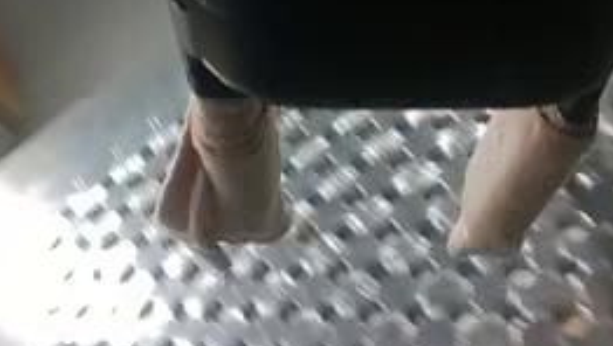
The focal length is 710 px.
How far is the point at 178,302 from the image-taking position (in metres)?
0.246

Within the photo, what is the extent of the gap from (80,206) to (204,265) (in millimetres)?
76

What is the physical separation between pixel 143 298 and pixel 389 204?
0.309ft

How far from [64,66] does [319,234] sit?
1.619m

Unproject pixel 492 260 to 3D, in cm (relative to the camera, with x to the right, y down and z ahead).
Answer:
(5.4, 2.5, 20.4)

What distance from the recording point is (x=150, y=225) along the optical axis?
10.73 inches

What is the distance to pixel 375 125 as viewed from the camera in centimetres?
25.2

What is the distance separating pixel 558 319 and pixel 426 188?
60 mm

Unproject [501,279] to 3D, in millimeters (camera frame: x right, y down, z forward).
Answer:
(55, 30, 199)

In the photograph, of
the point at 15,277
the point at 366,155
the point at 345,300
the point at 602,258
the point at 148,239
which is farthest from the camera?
the point at 15,277

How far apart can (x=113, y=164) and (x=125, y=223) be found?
3.4 centimetres

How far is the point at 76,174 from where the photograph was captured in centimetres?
31.0

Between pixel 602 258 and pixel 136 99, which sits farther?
pixel 136 99

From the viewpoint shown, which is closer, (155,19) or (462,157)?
(462,157)

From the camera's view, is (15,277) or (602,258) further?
(15,277)

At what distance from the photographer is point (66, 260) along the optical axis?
282mm

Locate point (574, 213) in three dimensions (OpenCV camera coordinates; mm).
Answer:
(77, 12, 201)

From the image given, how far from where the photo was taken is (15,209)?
12.37 inches

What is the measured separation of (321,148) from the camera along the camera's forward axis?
257mm

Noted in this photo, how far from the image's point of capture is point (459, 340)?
195mm

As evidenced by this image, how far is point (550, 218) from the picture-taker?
20.3cm

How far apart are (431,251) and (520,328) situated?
36mm

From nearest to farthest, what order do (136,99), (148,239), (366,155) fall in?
(366,155), (148,239), (136,99)
